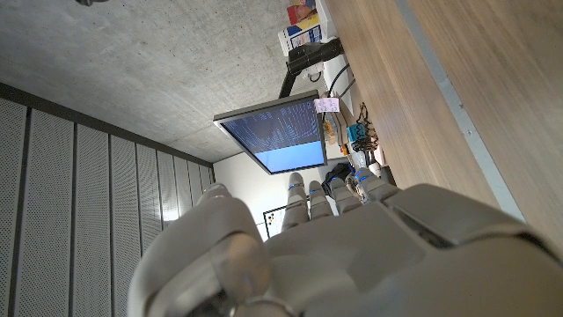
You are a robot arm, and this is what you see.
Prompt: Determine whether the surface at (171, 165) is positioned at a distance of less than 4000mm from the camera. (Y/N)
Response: Y

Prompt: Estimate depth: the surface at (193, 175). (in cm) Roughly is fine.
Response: about 233cm

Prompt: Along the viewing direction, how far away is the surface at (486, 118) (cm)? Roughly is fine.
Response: about 17cm

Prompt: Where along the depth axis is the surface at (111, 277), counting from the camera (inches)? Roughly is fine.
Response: about 48in

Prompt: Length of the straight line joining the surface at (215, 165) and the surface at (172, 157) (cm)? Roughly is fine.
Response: about 73cm

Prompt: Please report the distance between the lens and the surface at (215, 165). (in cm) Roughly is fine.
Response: about 278cm

